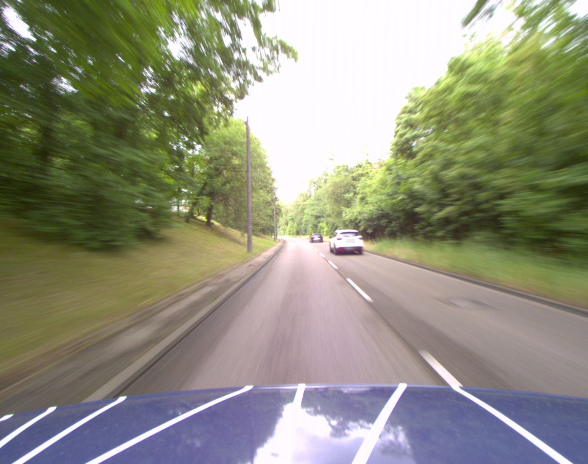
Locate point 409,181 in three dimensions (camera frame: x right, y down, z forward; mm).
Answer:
(6813, -2927, 17310)

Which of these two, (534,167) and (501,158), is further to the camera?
(501,158)

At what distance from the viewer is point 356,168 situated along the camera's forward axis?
34.0 metres

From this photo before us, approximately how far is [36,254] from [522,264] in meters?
11.8

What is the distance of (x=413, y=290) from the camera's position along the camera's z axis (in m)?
8.16

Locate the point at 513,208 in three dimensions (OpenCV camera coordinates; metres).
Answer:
(5.98, -0.63, 7.94)

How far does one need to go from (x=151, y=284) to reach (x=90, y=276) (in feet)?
4.57

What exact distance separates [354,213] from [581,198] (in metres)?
21.2

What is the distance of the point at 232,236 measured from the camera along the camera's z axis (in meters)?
29.6

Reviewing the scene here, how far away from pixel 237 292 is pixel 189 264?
4176mm

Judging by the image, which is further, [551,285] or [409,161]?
[409,161]

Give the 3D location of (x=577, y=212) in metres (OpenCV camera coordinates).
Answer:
(6.78, -0.47, 6.92)

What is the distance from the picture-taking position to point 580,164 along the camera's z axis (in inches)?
331

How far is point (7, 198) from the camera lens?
847 centimetres

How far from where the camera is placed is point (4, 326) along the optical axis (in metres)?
4.41

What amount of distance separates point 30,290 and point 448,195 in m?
14.2

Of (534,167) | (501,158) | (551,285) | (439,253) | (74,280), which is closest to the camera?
(551,285)

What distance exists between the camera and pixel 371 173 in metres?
30.6

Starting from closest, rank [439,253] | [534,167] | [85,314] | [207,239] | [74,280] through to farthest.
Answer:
[85,314] < [74,280] < [534,167] < [439,253] < [207,239]

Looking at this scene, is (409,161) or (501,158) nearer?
(501,158)

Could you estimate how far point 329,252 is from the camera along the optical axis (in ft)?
76.7

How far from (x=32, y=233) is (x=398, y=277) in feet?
34.4

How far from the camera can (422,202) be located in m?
15.7
